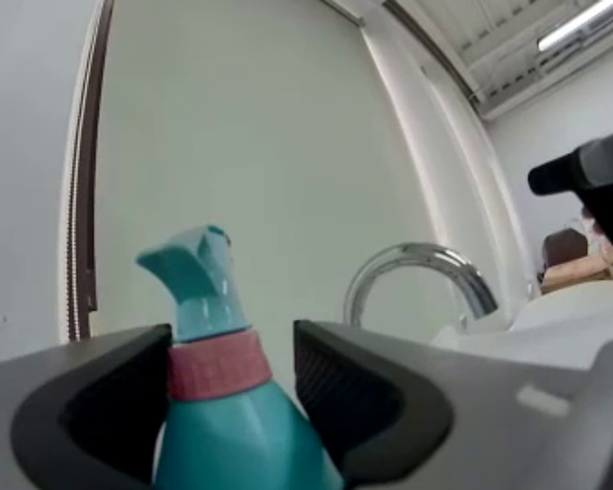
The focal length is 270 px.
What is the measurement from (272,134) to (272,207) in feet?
0.615

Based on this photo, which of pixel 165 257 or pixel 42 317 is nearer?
pixel 165 257

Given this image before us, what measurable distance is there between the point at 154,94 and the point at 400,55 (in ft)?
5.144

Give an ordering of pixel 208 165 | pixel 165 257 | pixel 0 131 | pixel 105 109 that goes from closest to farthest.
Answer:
pixel 165 257
pixel 0 131
pixel 105 109
pixel 208 165

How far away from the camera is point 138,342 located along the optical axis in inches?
3.23

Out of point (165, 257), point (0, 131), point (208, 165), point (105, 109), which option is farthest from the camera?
point (208, 165)

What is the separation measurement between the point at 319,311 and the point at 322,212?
225 mm

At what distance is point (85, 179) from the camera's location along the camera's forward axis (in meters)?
0.278

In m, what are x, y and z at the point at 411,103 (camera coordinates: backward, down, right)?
(-1.401, -0.737, 0.611)

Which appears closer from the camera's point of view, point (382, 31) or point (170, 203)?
point (170, 203)

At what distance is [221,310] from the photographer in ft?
0.317

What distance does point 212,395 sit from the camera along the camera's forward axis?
0.293ft

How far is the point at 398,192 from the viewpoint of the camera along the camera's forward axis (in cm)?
100.8

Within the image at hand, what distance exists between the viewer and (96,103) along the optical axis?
30.4cm

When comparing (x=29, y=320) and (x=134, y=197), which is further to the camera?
(x=134, y=197)

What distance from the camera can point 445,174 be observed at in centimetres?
133.9

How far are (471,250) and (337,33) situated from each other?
4.097 feet

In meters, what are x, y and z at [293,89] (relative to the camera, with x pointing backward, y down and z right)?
(-0.716, -0.445, -0.017)

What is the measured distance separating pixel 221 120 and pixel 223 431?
0.532 meters

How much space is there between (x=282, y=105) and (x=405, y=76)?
1.144 m

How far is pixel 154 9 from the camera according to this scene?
1.399 feet

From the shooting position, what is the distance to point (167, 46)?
0.432 metres

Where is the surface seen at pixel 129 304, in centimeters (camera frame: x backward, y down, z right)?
(-30.1, 8.6, -21.9)
